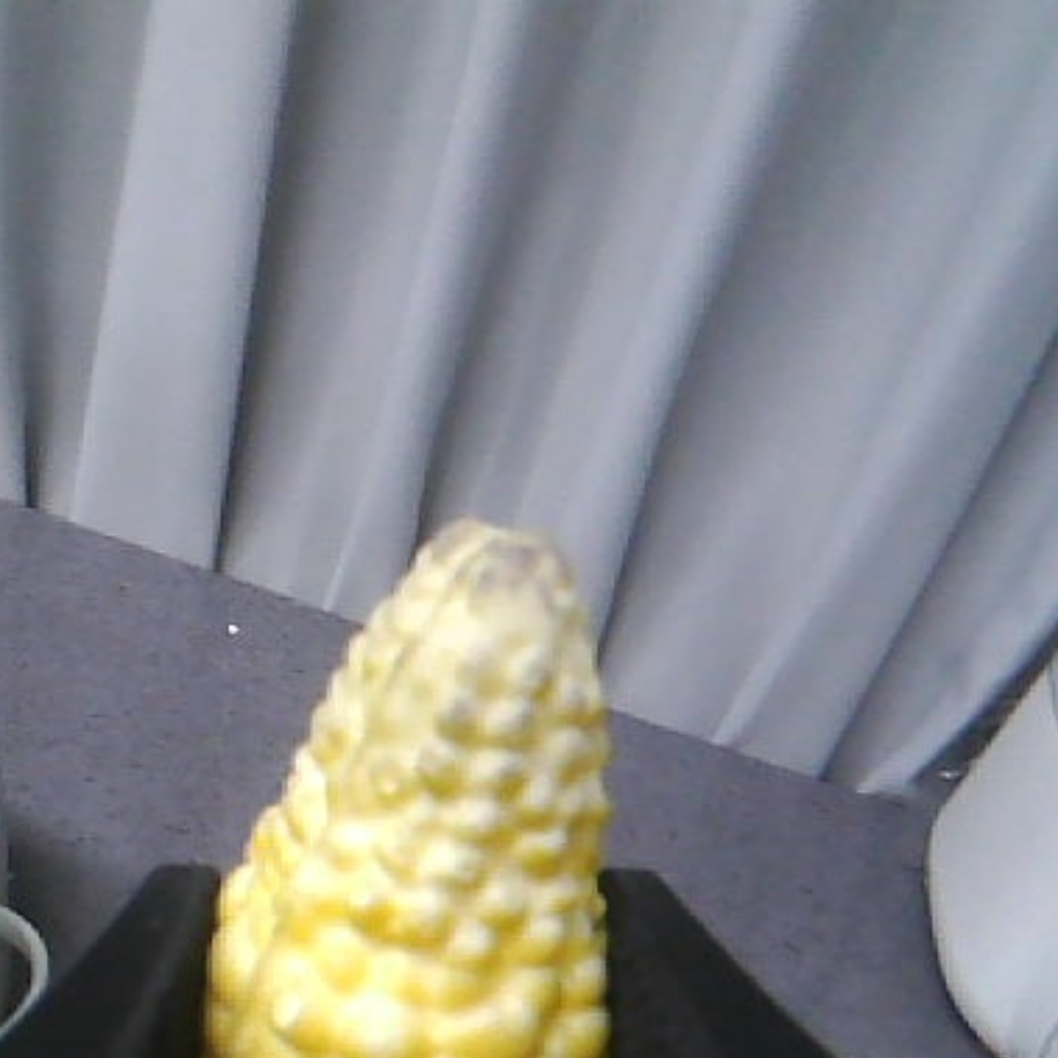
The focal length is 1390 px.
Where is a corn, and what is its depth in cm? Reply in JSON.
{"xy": [406, 1020], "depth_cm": 9.7}
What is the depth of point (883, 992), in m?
0.71
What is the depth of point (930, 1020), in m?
0.70
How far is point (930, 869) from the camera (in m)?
0.75
